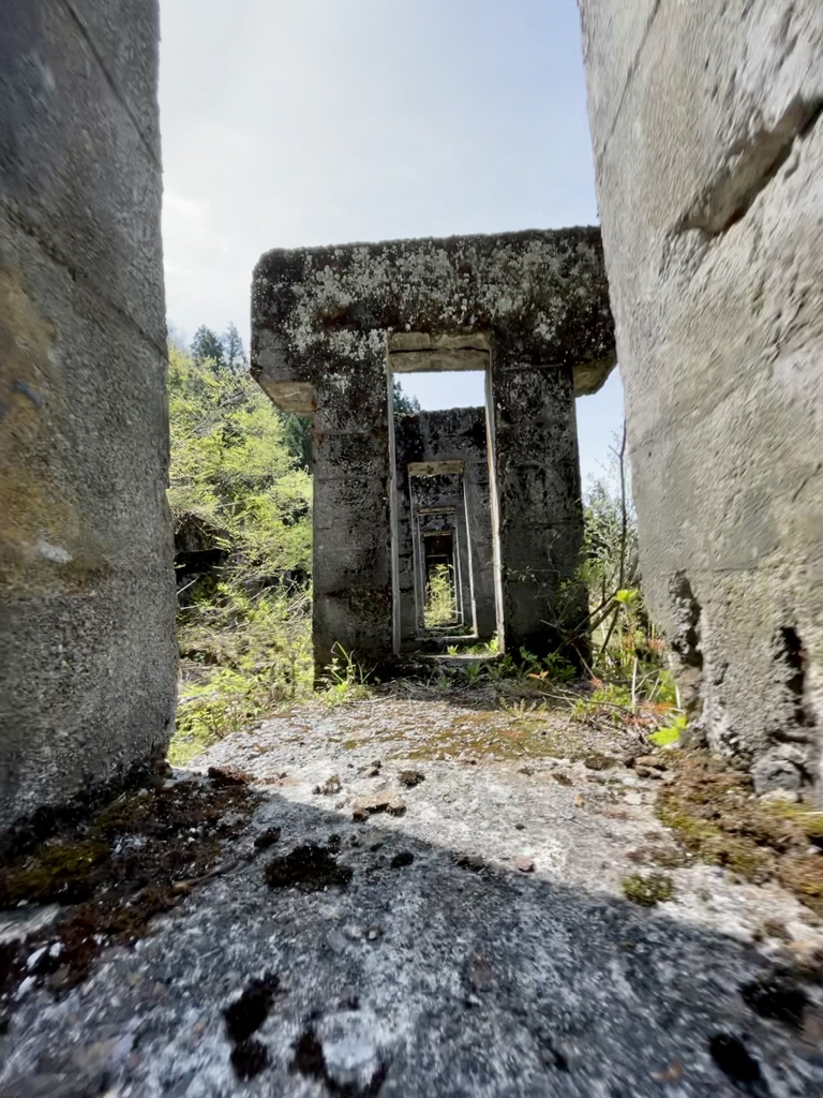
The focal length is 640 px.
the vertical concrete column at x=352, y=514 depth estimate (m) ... 3.8
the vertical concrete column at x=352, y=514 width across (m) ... 0.5
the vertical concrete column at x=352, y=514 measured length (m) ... 1.8
